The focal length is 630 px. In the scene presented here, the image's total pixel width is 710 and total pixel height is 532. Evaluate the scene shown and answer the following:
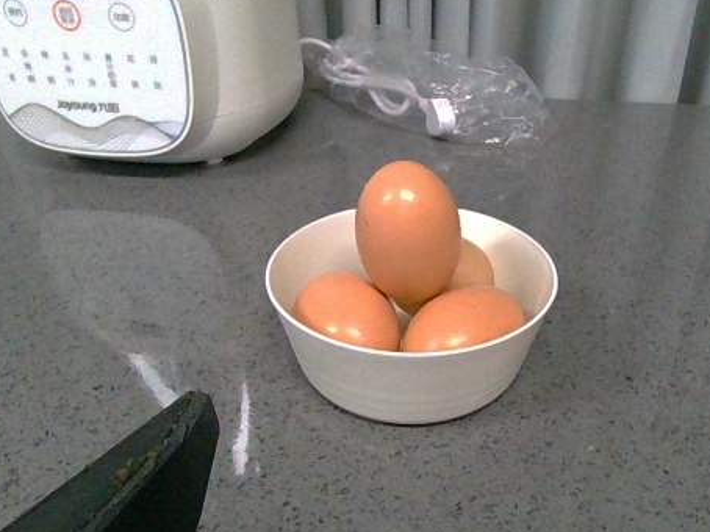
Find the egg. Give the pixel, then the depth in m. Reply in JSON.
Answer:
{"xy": [408, 229], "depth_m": 0.234}

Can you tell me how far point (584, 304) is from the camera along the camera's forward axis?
0.311 m

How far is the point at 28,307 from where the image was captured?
0.325 meters

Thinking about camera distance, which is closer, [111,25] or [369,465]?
[369,465]

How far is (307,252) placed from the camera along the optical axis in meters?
0.282

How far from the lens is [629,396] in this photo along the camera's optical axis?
0.816 feet

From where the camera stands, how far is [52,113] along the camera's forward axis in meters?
0.440

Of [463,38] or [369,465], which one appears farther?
[463,38]

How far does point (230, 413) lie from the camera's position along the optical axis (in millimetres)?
252

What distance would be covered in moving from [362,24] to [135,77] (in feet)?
0.959

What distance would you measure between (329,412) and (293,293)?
5.2 cm

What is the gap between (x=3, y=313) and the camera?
12.62 inches

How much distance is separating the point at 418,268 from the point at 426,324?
0.023 m

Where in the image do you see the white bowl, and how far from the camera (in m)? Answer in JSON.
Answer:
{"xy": [408, 387], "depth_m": 0.218}

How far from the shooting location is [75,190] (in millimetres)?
451

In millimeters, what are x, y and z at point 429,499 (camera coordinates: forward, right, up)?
(211, 26, -80)

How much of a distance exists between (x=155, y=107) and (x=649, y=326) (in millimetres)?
332

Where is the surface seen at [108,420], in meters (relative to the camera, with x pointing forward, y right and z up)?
(0.252, -0.096, -0.061)

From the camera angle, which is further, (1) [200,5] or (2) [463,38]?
(2) [463,38]
